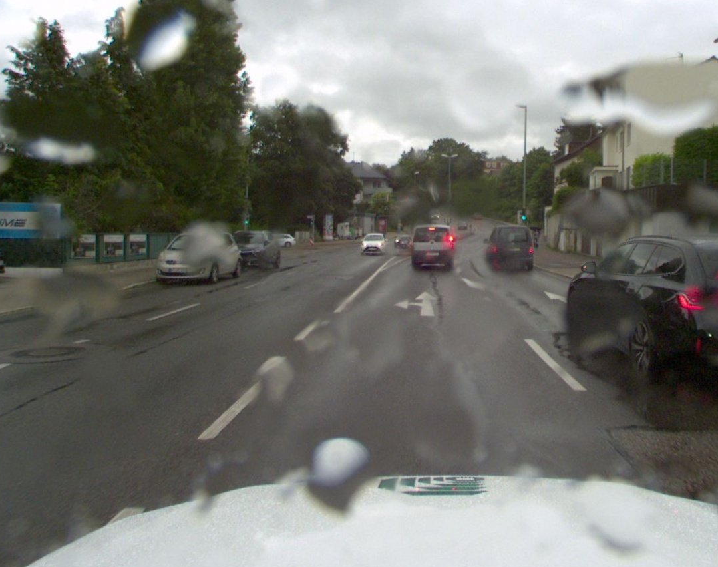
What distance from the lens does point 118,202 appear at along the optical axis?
865 inches

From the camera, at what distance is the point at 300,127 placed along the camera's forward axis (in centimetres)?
7665

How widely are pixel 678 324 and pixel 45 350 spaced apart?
25.1 feet

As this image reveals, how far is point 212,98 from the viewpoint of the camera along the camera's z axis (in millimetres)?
31261

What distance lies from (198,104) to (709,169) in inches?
928

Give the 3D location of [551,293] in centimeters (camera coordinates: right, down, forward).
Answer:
(478, 23, 1563)

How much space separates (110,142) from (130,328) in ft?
46.5

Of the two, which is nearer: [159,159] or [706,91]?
[159,159]

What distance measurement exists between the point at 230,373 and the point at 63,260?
14.4 meters

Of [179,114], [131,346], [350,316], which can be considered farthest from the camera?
[179,114]

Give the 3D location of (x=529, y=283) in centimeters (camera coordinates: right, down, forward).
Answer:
(507, -2, 1865)

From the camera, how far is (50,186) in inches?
827

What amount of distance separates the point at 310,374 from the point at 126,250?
1831cm

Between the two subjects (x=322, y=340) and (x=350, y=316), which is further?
(x=350, y=316)

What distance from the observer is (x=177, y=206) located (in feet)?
91.8

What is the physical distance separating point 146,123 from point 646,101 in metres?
26.8

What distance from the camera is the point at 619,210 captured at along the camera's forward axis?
30.6m

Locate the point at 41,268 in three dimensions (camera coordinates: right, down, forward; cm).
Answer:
(-914, -52, 1998)

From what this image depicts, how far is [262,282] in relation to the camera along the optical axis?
2060 centimetres

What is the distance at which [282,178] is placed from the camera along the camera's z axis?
2939 inches

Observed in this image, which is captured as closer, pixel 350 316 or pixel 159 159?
pixel 350 316

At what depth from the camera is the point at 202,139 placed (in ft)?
99.6

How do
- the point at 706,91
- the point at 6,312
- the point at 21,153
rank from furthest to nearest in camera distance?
1. the point at 706,91
2. the point at 21,153
3. the point at 6,312
